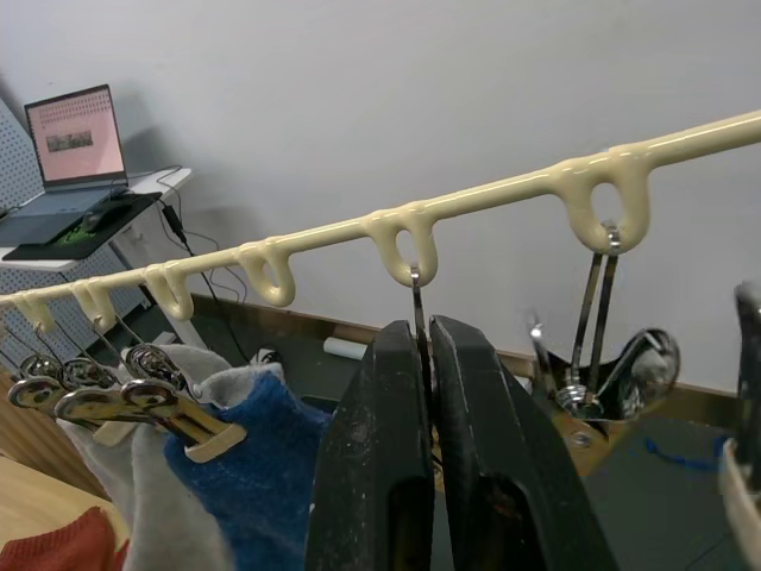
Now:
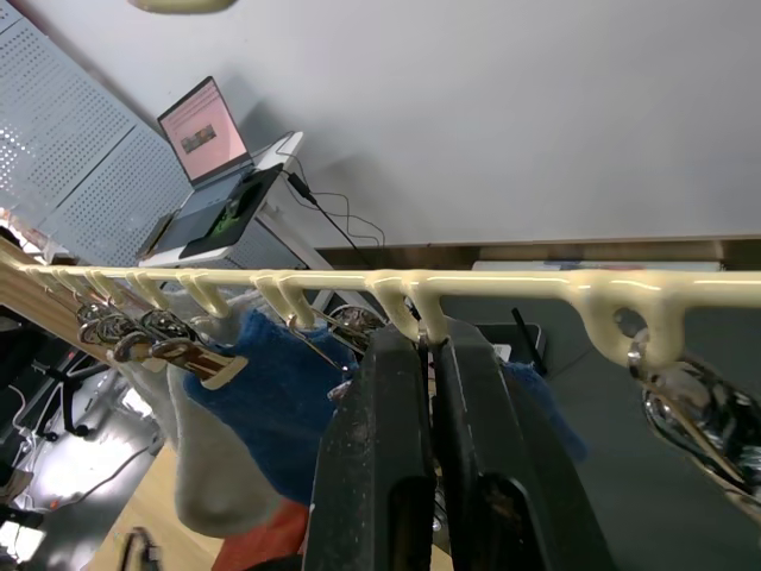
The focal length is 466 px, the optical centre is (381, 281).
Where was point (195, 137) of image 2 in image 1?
[66, 138]
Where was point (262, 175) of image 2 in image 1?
[134, 198]
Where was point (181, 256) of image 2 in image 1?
[6, 257]
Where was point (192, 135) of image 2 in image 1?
[62, 135]
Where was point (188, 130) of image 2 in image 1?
[60, 129]
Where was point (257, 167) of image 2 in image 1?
[131, 189]
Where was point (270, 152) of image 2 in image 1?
[150, 179]
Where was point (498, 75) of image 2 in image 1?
[389, 176]
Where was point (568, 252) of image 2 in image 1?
hidden
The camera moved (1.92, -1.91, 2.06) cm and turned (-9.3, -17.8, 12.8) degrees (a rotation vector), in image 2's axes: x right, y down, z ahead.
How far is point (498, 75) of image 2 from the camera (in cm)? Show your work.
Match in image 1: (389, 176)
Lens distortion: small
Corrected for the turn = (389, 176) rotated by (9.3, 17.8, -12.8) degrees = (507, 69)
Parallax in x = 507 - 498 = 9 px, too small to triangulate
Estimated depth ≈ 87.5 cm
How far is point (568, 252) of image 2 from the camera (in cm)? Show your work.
Match in image 1: hidden, so can't triangulate
Estimated depth ≈ 114.9 cm
